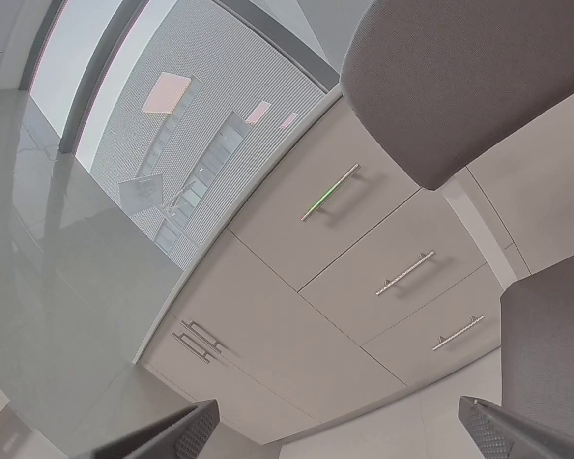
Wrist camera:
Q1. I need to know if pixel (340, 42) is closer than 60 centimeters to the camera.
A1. no

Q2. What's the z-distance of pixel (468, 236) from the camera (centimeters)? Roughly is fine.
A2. Looks like 43 centimeters.

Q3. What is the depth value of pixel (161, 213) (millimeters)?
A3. Somewhere near 1312 millimeters.

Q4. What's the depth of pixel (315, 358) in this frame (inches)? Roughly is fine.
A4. Close to 25 inches.

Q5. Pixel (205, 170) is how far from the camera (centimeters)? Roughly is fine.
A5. 115 centimeters.

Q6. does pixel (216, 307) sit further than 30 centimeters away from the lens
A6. yes

